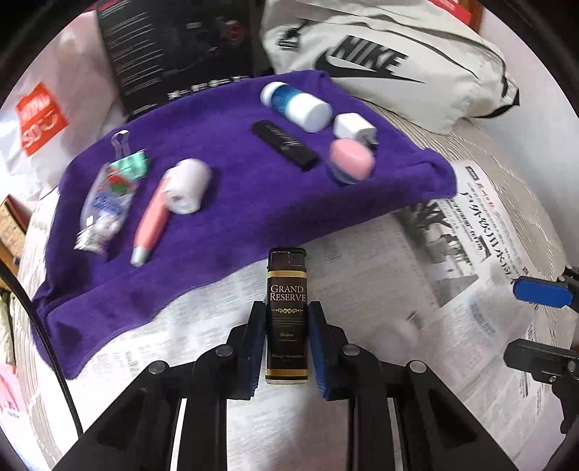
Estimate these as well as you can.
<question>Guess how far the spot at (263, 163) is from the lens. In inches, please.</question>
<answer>about 7.0 inches</answer>
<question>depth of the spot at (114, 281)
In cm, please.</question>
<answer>about 9.8 centimeters</answer>
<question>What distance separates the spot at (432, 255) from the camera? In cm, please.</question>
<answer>about 14.7 centimeters</answer>
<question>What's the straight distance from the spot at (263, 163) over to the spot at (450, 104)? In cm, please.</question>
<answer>about 25.9 centimeters</answer>
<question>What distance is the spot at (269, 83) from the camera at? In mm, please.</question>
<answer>about 212 millimeters</answer>
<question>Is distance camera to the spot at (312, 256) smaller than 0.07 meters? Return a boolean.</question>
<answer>false</answer>
